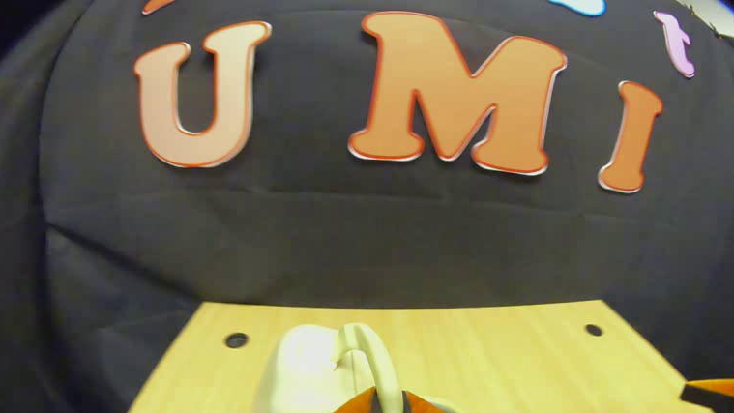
Along the viewing direction, how far away is the spot at pixel (472, 292)? Report lengths in mm. Digits only.
664

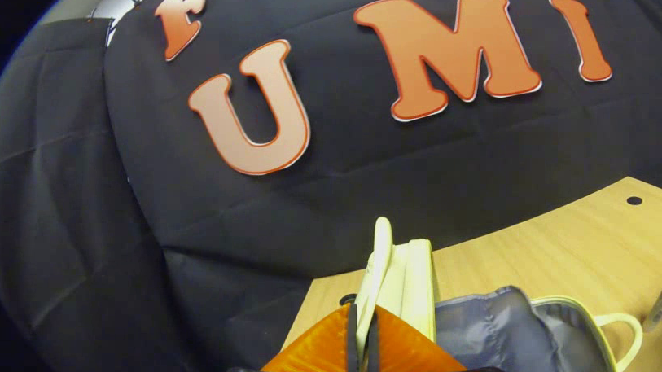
Along the viewing direction, how far away is the spot at pixel (225, 290)? Report lengths in mm. Digits only.
537

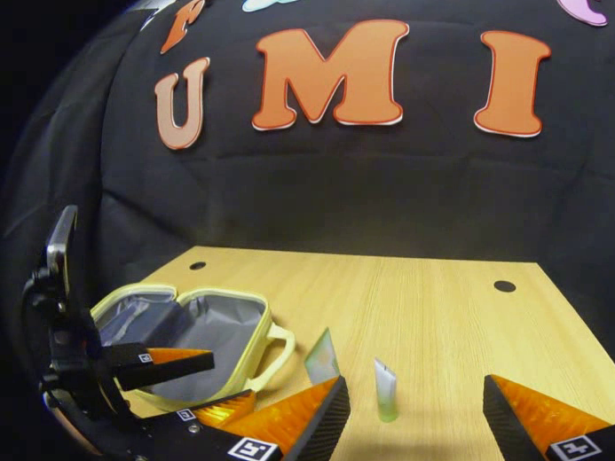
Along the viewing direction, how far away is the spot at pixel (238, 179)? Report lengths in mm. Digits only.
770

